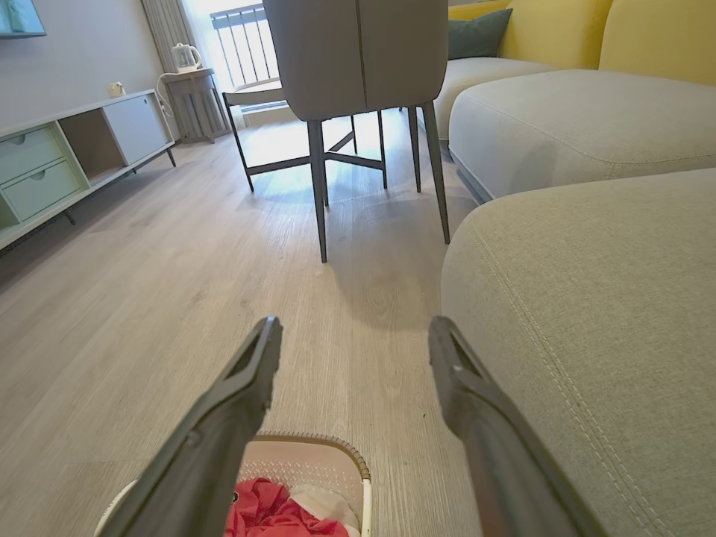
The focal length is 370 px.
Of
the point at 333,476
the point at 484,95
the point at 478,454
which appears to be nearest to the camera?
the point at 478,454

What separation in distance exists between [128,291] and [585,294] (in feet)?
4.26

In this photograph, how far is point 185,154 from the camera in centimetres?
294.1

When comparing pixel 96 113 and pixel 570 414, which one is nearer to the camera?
pixel 570 414

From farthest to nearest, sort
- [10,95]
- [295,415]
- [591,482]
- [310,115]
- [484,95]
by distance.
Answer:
[10,95], [484,95], [310,115], [295,415], [591,482]

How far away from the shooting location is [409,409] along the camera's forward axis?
65.4cm

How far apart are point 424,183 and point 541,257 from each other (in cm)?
124.3

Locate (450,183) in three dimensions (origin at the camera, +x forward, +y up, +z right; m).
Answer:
(1.544, 0.360, 0.390)

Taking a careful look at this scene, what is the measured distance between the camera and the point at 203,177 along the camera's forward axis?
7.461 feet

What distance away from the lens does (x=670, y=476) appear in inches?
8.25

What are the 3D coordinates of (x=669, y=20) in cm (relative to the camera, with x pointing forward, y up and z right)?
(119.0, 83.2, 104.5)

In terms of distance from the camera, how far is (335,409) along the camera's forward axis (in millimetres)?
679

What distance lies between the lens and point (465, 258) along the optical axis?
1.591 ft

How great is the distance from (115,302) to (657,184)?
1.35 metres

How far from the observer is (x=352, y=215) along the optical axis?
1.41 metres

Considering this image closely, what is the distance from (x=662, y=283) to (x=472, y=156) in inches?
42.63

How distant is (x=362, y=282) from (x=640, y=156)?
0.66 metres

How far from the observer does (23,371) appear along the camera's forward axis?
0.93m

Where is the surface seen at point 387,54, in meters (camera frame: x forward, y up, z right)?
(0.855, 0.505, 0.069)

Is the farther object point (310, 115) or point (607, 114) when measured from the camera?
point (310, 115)

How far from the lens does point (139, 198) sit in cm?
211.1

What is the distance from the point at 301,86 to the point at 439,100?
3.315ft

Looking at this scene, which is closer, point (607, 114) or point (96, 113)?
point (607, 114)
